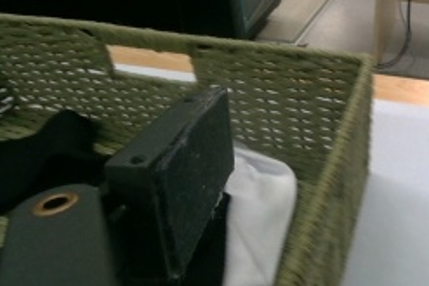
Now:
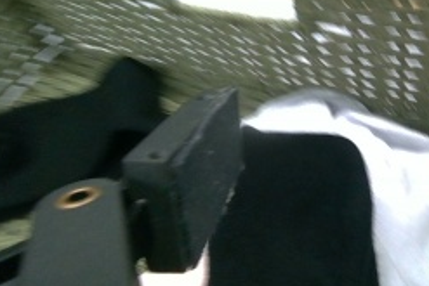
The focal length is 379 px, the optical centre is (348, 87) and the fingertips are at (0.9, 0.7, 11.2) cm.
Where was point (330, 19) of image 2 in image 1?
[218, 82]
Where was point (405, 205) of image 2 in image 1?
[258, 203]
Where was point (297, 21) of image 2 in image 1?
[197, 83]
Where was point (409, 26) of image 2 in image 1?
[267, 86]
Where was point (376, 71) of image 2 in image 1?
[251, 118]
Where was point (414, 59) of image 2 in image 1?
[274, 109]
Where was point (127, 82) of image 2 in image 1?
[67, 127]
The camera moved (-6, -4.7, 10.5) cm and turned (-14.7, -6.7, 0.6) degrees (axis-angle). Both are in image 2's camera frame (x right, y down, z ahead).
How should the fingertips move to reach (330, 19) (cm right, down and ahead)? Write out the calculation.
Match in image 1: (218, 82)
Lens distortion: small
Corrected for the turn = (218, 82) rotated by (14.7, 6.7, -0.6) degrees = (262, -15)
Disparity in x = 262 - 330 = -68 px
Pixels from centre = 262 - 348 = -86 px
Depth = (focal length · move right - pixels from centre · move ahead) / disparity = (379 · (-6) - (-86) · 10.5) / (-68) = (-2274 - (-903)) / (-68) = -1371 / (-68) = 20.2 cm
Right of the camera = (x - centre x) · depth / focal length = (330 - 348) · 20.2 / 379 = -1.0 cm
Down from the camera = (y - centre y) · depth / focal length = (19 - 87) · 20.2 / 379 = -3.6 cm
Offset = (right, down, depth) - fingertips = (-1.0, -3.6, 20.2) - (0.9, 0.7, 11.2) = (-1.9, -4.3, 9.0) cm
Between the fingers? no
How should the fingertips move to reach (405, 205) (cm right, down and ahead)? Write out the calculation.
Match in image 1: (258, 203)
Lens distortion: small
Corrected for the turn = (258, 203) rotated by (14.7, 6.7, -0.6) degrees = (307, 102)
Disparity in y = 102 - 205 = -103 px
Pixels from centre = 102 - 87 = 15 px
Depth = (focal length · move down - pixels from centre · move ahead) / disparity = (379 · (-4.7) - 15 · 10.5) / (-103) = (-1781.3 - 157.5) / (-103) = -1938.8 / (-103) = 18.8 cm
Right of the camera = (x - centre x) · depth / focal length = (405 - 348) · 18.8 / 379 = 2.8 cm
Down from the camera = (y - centre y) · depth / focal length = (205 - 87) · 18.8 / 379 = 5.9 cm
Offset = (right, down, depth) - fingertips = (2.8, 5.9, 18.8) - (0.9, 0.7, 11.2) = (1.9, 5.2, 7.6) cm
Between the fingers? no
